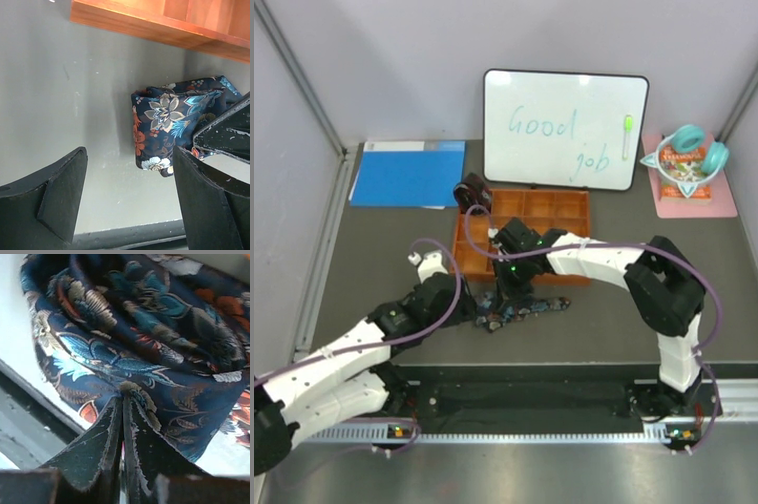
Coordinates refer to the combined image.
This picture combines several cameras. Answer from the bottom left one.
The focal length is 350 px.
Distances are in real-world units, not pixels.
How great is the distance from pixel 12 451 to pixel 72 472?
1.047 feet

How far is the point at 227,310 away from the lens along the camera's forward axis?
132mm

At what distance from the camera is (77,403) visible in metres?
0.14

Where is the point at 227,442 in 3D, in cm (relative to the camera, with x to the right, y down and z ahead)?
(5.4, 3.3, 18.8)

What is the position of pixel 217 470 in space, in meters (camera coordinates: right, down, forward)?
(0.054, 0.053, 0.207)

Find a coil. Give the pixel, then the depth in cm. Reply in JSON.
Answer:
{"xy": [132, 327], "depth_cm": 12.0}

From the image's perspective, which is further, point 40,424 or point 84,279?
point 40,424

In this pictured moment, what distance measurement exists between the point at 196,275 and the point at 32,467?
29.1 cm

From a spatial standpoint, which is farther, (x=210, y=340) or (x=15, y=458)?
(x=15, y=458)

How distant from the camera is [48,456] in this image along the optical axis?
0.33 m

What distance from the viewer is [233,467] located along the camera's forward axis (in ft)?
0.65

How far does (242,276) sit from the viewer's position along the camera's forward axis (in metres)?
0.13

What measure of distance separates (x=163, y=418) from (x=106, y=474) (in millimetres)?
53

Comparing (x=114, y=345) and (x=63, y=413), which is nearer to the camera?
(x=114, y=345)

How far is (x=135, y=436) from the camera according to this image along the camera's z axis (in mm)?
99

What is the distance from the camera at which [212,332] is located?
4.98 inches

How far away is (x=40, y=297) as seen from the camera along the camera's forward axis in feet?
0.41

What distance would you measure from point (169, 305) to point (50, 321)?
1.78 inches
